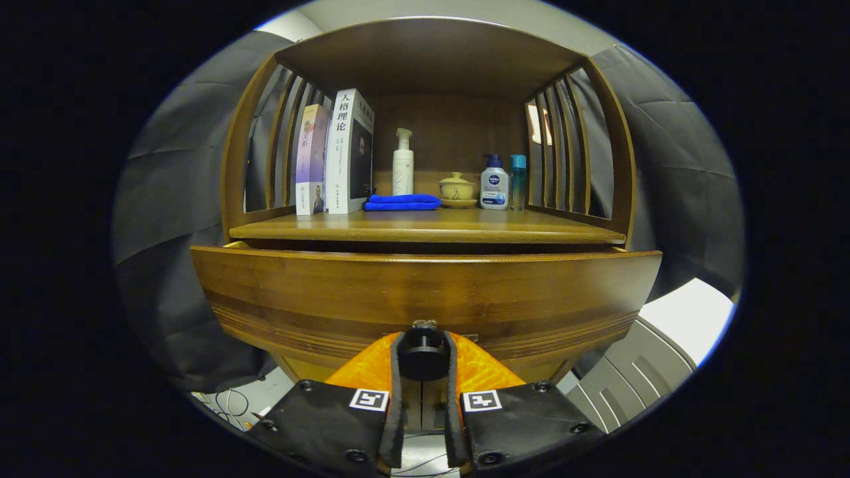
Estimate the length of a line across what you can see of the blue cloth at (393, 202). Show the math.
True size ≈ 13.5 cm
Opposite edges: (366, 202), (440, 202)
Size in pixels = 440 - 366 = 74 px
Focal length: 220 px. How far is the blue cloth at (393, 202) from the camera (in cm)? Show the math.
Depth = focal length × true size / size in pixels = 220 × 13.5 / 74 = 40.1 cm
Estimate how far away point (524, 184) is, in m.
0.42
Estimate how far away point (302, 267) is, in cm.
15.4
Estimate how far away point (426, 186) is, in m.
0.53
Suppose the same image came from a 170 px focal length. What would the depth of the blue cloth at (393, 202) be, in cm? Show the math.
Depth = focal length × true size / size in pixels = 170 × 13.5 / 74 = 31.0 cm
